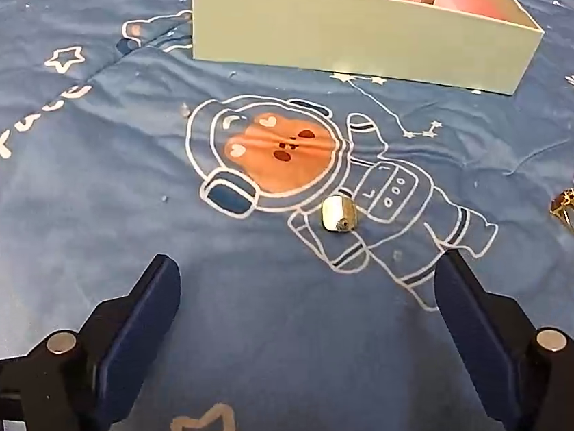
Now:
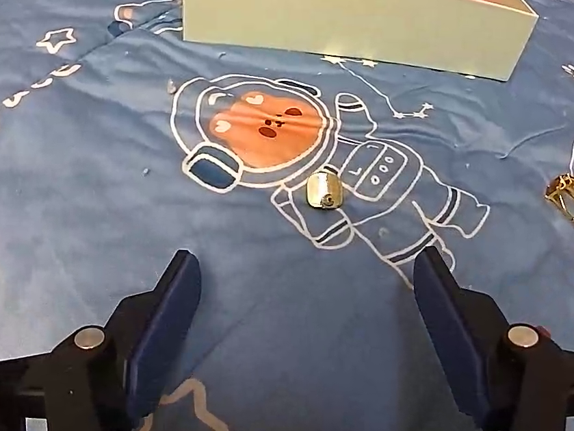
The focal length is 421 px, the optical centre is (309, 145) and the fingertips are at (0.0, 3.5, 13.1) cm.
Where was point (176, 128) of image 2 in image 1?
[191, 152]
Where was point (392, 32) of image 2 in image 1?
[400, 49]
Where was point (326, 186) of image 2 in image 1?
[341, 210]
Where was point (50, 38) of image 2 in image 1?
[58, 57]
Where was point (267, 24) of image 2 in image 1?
[277, 42]
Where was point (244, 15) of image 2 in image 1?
[254, 34]
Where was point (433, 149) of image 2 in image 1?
[442, 168]
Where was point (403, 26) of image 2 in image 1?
[411, 43]
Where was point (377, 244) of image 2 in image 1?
[391, 267]
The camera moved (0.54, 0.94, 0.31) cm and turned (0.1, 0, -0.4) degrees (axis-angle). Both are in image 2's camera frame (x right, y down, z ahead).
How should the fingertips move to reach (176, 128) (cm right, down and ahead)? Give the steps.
Match in image 1: (191, 152)
Lens distortion: small
With the camera's turn undone = (191, 152) rotated by (-0.1, 0, 0.4) degrees = (191, 152)
Parallax in y = 152 - 128 = 24 px
Pixels from centre = 152 - 145 = 7 px
Depth = (focal length × move down - pixels from centre × move ahead) / parallax = (421 × 0.94 - 7 × 0.31) / 24 = (395.74 - 2.17) / 24 = 393.57 / 24 = 16.4 cm
Right of the camera ≈ -5.4 cm
Down from the camera ≈ -0.7 cm
From the fingertips = (right, down, depth) - fingertips = (-5.4, -0.7, 16.4) - (0.0, 3.5, 13.1) = (-5.4, -4.2, 3.3) cm
Between the fingers? no
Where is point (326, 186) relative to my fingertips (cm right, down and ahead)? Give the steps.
Match in image 1: (341, 210)
Lens distortion: small
With the camera's turn undone = (341, 210) rotated by (-0.1, 0, 0.4) degrees = (341, 211)
Parallax in y = 211 - 186 = 25 px
Pixels from centre = 211 - 145 = 66 px
Depth = (focal length × move down - pixels from centre × move ahead) / parallax = (421 × 0.94 - 66 × 0.31) / 25 = (395.74 - 20.46) / 25 = 375.28 / 25 = 15.0 cm
Right of the camera = (x - centre x) × depth / focal length = (326 - 309) × 15.0 / 421 = 0.6 cm
Down from the camera = (y - centre y) × depth / focal length = (186 - 145) × 15.0 / 421 = 1.5 cm
From the fingertips = (right, down, depth) - fingertips = (0.6, 1.5, 15.0) - (0.0, 3.5, 13.1) = (0.6, -2.0, 1.9) cm
Between the fingers? no
